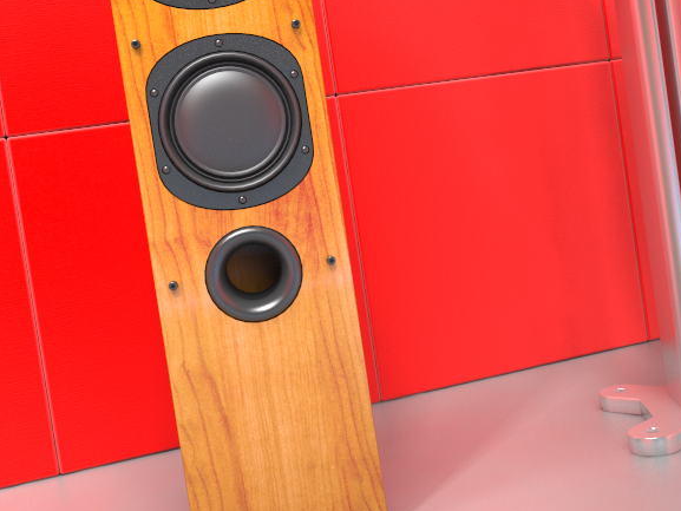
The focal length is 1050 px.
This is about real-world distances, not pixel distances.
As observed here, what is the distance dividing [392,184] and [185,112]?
2.16 feet

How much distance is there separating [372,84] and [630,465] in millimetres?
745

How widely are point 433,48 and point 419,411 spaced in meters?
0.58

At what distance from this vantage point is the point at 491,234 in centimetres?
174

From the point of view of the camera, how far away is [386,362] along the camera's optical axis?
170 centimetres

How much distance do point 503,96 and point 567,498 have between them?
2.59 ft

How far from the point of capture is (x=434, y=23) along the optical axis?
1.69 meters

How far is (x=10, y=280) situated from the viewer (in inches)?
60.8

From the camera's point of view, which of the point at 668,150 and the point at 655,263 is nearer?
the point at 668,150

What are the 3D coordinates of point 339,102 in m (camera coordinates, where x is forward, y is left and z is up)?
(1.66, 0.00, 0.24)

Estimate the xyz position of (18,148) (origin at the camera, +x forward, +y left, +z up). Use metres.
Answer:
(1.54, 0.47, 0.16)

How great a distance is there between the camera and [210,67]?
1084mm

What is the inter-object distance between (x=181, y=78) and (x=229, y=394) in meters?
0.33

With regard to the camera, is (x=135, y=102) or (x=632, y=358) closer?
(x=135, y=102)

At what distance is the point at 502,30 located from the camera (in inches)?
68.0

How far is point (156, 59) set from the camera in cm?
107

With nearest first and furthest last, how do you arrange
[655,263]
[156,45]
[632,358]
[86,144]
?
[156,45]
[655,263]
[86,144]
[632,358]

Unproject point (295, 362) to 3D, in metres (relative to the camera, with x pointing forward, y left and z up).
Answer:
(1.11, 0.05, -0.11)

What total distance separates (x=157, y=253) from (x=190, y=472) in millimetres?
231

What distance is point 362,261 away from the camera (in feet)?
5.53

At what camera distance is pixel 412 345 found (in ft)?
5.63

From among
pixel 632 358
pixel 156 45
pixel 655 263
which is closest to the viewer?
pixel 156 45

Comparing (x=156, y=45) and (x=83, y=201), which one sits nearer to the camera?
(x=156, y=45)
